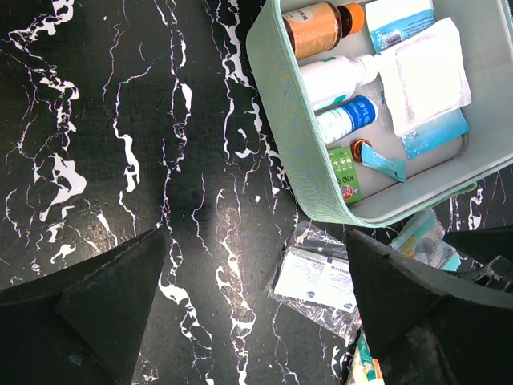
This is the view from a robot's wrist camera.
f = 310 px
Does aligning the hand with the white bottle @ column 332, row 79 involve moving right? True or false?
True.
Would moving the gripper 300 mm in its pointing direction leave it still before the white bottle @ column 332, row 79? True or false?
False.
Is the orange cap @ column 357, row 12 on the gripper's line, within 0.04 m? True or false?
False.
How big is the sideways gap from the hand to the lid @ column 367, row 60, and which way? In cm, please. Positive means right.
11.0
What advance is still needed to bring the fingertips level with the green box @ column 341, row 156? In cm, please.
15.7
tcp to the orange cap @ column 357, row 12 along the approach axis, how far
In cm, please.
25.5
